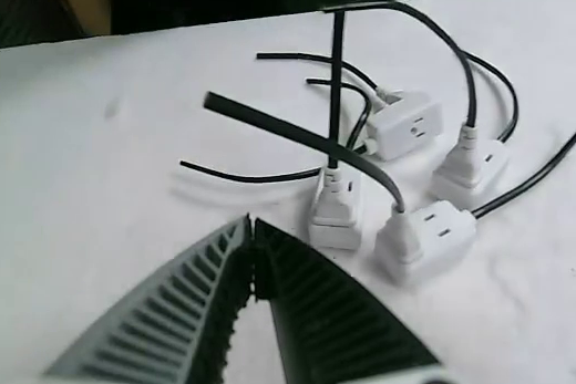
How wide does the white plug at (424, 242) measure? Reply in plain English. I'd estimate 1.4 inches.
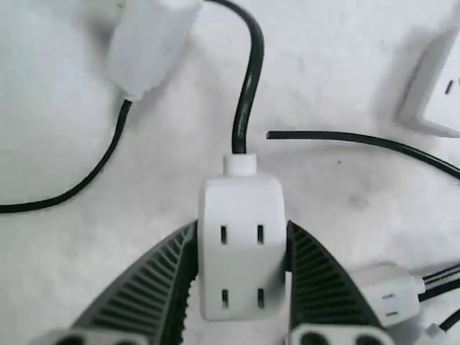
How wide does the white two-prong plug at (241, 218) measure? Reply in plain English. I'd estimate 1.2 inches.
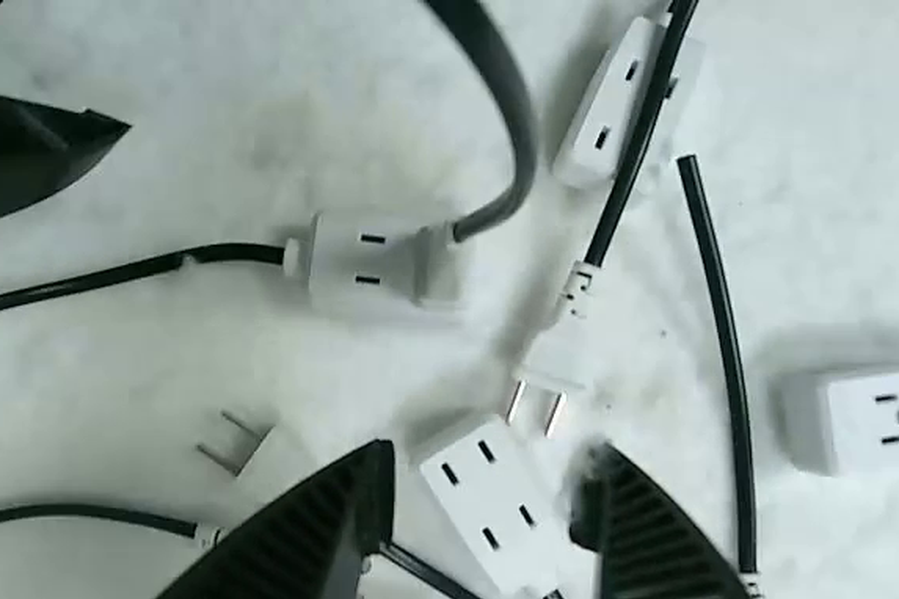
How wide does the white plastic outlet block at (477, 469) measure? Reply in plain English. I'd estimate 1.1 inches.
